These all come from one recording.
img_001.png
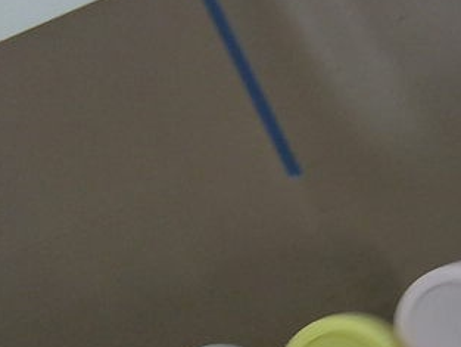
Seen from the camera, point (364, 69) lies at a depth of 0.507 m.
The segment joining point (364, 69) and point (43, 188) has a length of 0.251 m.
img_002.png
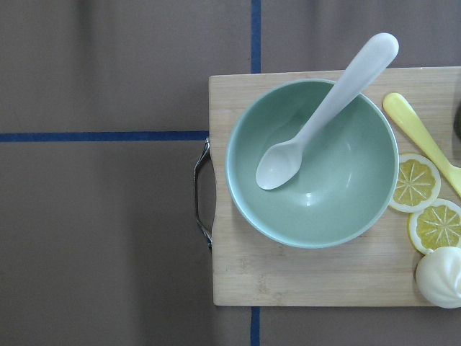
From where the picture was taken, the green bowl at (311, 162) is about 0.315 m away.
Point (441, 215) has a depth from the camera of 0.328 m.
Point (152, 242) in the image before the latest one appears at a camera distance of 0.489 m.
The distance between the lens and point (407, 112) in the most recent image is 0.325 m.
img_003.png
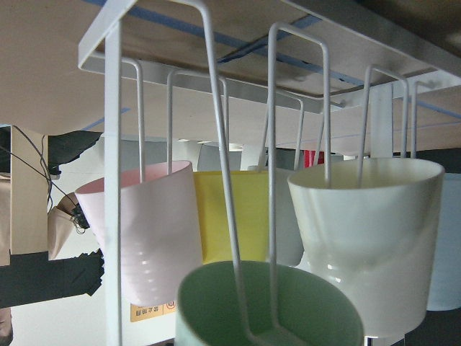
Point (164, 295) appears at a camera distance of 0.209 m.
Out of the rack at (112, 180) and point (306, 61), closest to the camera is the rack at (112, 180).
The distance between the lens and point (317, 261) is 0.177 m.
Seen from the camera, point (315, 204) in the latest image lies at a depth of 0.164 m.
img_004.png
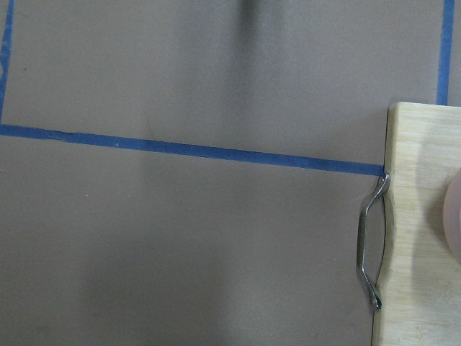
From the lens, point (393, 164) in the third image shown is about 0.204 m away.
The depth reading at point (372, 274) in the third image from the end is 0.337 m.
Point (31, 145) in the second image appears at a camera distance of 0.367 m.
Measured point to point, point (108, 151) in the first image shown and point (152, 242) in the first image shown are 0.078 m apart.
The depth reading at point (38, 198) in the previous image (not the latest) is 1.033 m.
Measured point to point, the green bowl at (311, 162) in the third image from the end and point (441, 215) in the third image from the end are 0.142 m apart.
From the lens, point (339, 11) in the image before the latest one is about 0.145 m away.
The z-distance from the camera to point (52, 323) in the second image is 0.373 m.
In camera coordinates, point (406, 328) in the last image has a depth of 0.278 m.
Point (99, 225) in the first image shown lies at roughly 0.499 m from the camera.
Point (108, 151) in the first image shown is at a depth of 0.516 m.
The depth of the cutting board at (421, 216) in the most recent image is 0.281 m.
